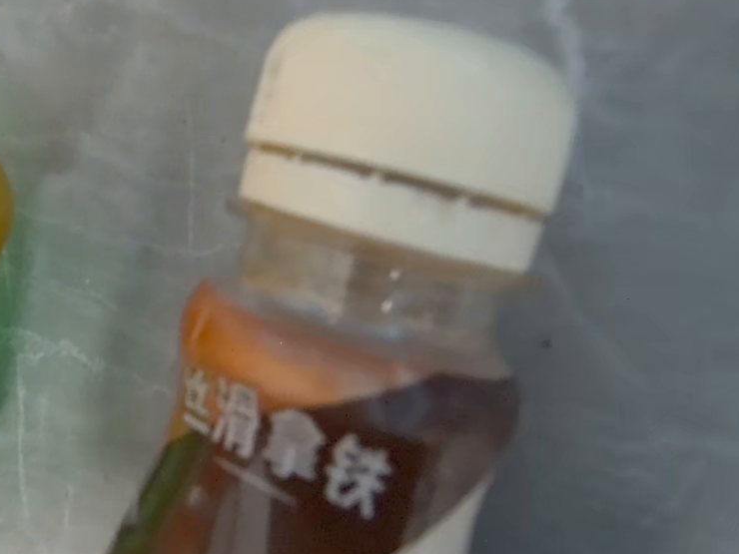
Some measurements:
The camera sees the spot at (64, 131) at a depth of 104 mm.
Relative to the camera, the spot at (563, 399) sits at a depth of 93 mm.
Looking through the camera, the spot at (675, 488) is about 91 mm away.
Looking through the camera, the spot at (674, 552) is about 93 mm away.
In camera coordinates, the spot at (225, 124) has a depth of 98 mm.
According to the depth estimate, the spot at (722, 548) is 91 mm from the camera.
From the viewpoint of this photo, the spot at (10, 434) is 118 mm away.
